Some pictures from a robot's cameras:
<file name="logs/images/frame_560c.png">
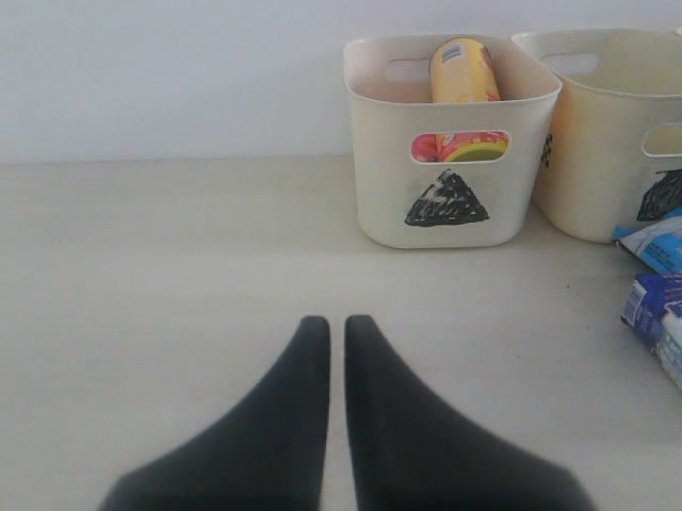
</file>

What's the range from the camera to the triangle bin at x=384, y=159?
about 43.8 centimeters

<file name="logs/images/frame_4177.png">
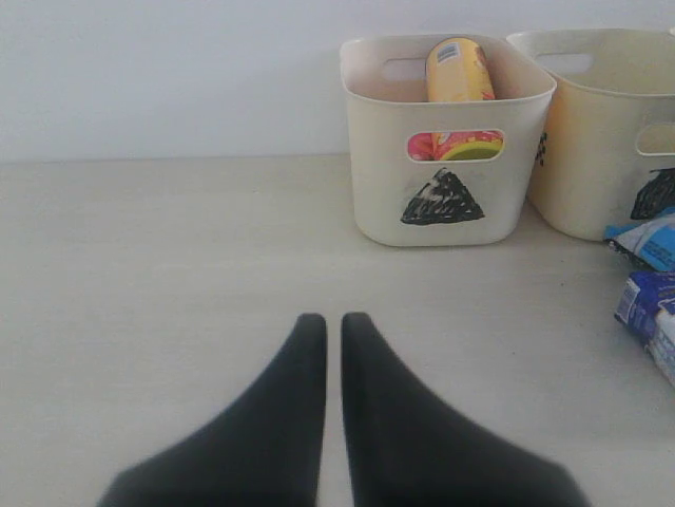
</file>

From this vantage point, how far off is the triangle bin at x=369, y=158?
about 44.6 centimeters

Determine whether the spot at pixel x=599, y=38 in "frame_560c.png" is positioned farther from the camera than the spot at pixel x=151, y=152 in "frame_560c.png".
no

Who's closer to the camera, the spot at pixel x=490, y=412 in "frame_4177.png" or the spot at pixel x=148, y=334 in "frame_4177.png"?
the spot at pixel x=490, y=412 in "frame_4177.png"

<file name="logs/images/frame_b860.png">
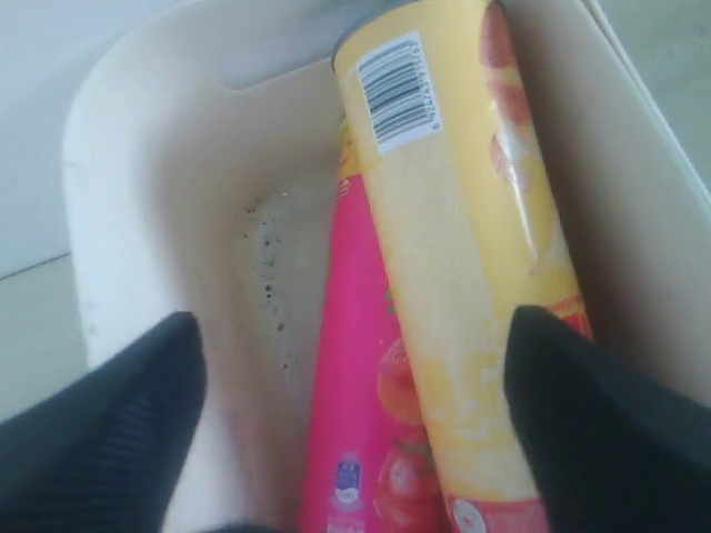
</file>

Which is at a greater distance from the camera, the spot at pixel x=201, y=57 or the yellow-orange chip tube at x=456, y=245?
the spot at pixel x=201, y=57

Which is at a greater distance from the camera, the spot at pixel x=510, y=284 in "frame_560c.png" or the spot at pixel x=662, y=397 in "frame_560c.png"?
the spot at pixel x=510, y=284 in "frame_560c.png"

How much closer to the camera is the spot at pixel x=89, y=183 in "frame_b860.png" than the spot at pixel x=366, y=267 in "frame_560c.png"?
26.9 centimeters

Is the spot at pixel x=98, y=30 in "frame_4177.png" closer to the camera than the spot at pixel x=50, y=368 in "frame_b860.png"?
no

